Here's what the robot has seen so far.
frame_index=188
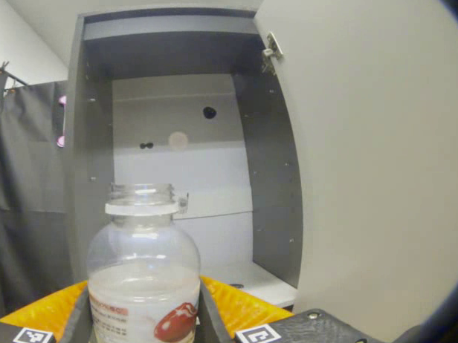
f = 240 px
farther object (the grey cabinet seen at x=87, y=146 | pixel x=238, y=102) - pixel x=238, y=102
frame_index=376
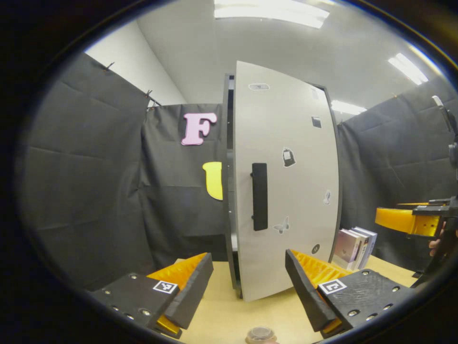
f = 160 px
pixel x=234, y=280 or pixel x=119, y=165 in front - pixel x=234, y=280
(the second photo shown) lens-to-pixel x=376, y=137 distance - 0.89 metres
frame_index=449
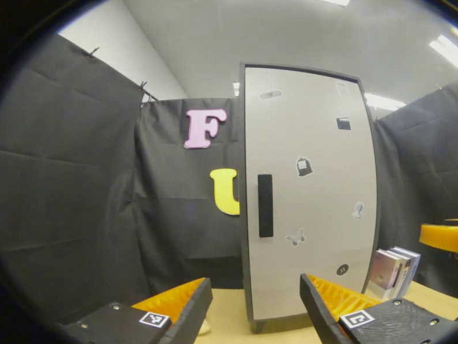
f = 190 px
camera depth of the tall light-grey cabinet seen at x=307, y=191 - 0.38 metres
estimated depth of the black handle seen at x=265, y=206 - 0.38 metres
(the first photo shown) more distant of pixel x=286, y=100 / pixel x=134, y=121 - pixel x=134, y=121
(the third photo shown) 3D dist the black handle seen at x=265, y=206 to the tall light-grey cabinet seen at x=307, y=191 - 0.10 metres
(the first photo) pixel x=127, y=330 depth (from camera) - 0.09 metres
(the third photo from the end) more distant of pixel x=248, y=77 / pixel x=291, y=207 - pixel x=248, y=77
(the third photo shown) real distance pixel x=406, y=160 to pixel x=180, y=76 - 3.20 metres
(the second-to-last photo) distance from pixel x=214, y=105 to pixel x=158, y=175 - 0.81 metres
